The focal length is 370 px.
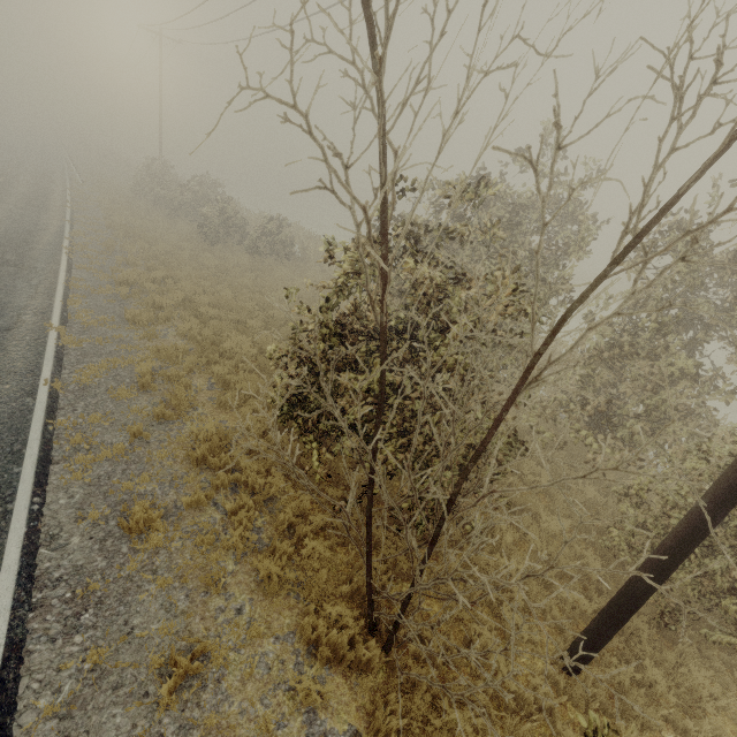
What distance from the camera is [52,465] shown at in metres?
6.61

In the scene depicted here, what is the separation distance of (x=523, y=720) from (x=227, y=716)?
382 cm

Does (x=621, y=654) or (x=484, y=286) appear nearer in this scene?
(x=621, y=654)

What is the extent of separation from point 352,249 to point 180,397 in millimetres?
5655

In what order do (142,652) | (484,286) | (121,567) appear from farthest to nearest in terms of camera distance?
(484,286)
(121,567)
(142,652)

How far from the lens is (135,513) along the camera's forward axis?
592 cm

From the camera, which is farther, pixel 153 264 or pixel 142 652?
pixel 153 264

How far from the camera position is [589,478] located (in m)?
3.21

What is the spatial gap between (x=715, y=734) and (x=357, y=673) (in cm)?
502

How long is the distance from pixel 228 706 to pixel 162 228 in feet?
85.3

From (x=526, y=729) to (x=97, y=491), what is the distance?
747 centimetres

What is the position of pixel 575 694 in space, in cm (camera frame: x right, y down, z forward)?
(291, 460, 520)

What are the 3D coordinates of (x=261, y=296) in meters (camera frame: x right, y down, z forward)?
(-4.44, -3.00, 15.37)

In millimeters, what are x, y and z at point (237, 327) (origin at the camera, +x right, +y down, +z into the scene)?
(-4727, -1479, 13328)

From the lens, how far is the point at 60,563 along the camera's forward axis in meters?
5.25

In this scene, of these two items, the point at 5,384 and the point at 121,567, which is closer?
the point at 121,567

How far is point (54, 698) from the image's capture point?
13.3 feet

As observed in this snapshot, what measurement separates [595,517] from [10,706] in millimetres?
9967

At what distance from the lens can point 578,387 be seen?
9445 mm

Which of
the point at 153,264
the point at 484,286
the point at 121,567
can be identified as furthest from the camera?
the point at 153,264

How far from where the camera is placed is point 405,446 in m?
6.08

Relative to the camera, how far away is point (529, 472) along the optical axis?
8.99m

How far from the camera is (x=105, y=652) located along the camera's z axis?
14.7ft
